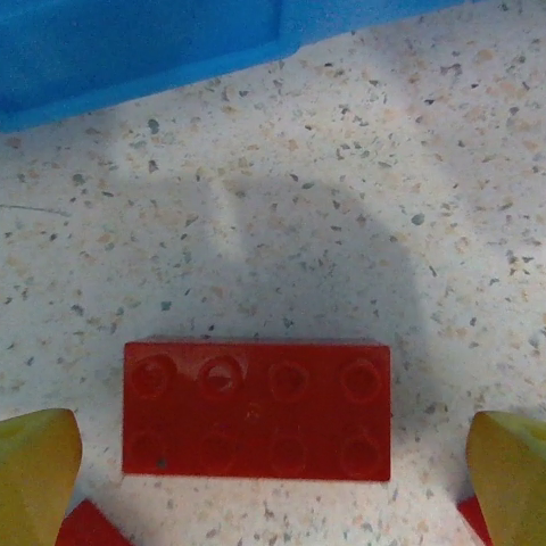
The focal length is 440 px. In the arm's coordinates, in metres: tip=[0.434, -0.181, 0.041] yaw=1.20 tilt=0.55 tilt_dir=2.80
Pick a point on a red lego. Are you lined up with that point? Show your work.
Red lego: at (256, 410)
Spot straight below the gripper: (271, 423)
Gap right in the image ≈ -0.003 m
Gap up in the image ≈ 0.003 m
Image right, in the arm's axes = (cos(yaw), sin(yaw)) = (cos(1.20), sin(1.20)) = (0.362, 0.932)
Image up, in the arm's axes = (-sin(yaw), cos(yaw)) = (-0.932, 0.362)
Move = gap right × image right + gap up × image up = -0.003 × (0.362, 0.932) + 0.003 × (-0.932, 0.362) = (-0.004, -0.002) m
New position = tip + move = (0.434, -0.181) + (-0.004, -0.002) = (0.430, -0.183) m
Distance to move = √((-0.004)² + (-0.002)²) = 0.004 m
Lined up (within 0.02 m)? 0.004 < 0.02, so yes
